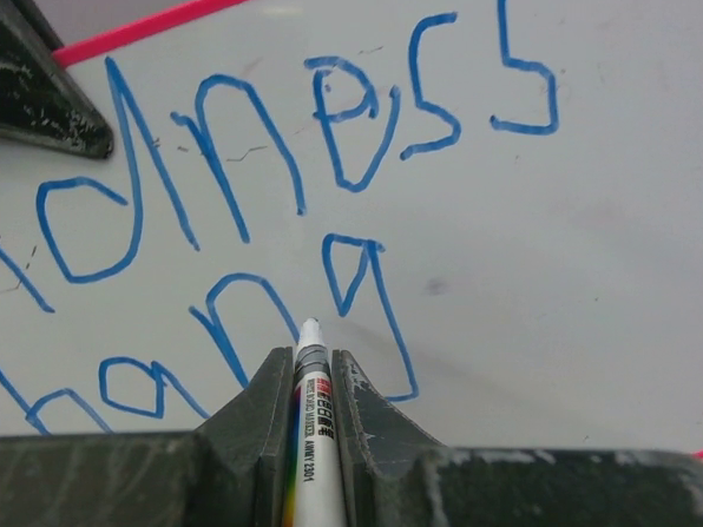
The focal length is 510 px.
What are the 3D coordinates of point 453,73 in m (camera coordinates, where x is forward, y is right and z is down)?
(0.187, 0.036, -0.068)

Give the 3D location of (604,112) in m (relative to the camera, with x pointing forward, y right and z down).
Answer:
(0.200, 0.096, -0.057)

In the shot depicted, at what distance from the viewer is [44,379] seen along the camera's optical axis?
21.1cm

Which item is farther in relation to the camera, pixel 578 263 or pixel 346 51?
pixel 578 263

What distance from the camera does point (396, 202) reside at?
0.662 feet

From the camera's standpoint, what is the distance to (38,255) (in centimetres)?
19.0

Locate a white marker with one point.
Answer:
(319, 455)

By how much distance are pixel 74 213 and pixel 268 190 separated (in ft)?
0.240

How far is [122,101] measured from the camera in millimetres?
174

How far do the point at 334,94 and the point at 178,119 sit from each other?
5.6 cm

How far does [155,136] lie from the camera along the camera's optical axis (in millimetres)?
180

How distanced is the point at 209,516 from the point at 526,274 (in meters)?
0.207

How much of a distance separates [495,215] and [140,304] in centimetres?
14.8

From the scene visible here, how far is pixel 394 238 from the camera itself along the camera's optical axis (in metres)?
0.208

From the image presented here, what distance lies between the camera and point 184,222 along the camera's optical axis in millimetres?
193

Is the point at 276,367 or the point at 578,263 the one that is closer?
the point at 276,367

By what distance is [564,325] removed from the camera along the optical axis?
235mm

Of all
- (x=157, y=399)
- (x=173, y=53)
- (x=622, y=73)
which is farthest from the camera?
(x=157, y=399)
